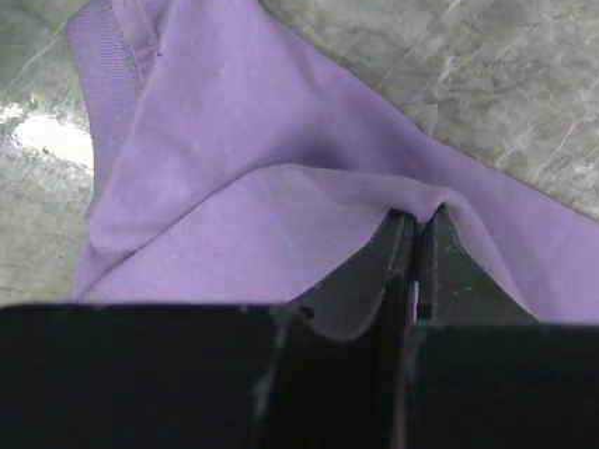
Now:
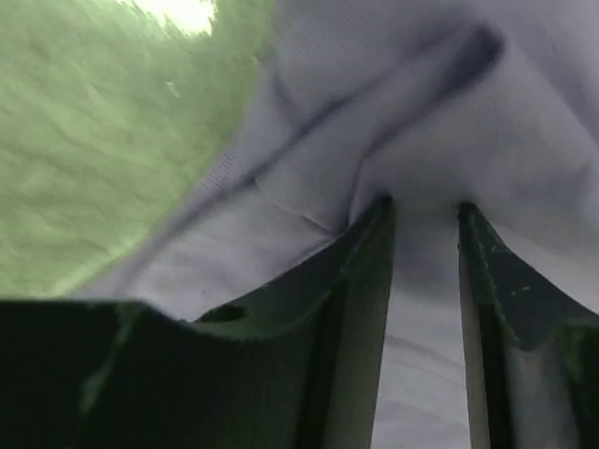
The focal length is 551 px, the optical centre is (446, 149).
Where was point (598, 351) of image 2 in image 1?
on the gripper
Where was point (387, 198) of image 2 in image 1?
moved
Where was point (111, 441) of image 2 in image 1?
on the gripper
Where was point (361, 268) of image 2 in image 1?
on the gripper
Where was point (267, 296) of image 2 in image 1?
on the gripper
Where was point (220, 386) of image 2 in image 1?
on the gripper
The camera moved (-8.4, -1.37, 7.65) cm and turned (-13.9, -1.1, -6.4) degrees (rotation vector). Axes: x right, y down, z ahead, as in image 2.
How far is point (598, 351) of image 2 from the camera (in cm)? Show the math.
Match in image 1: it moves with the camera, so can't triangulate
Estimated depth ≈ 3.3 cm
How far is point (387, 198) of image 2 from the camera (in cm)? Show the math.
Match in image 1: it moved, so can't triangulate
Estimated depth ≈ 14.6 cm
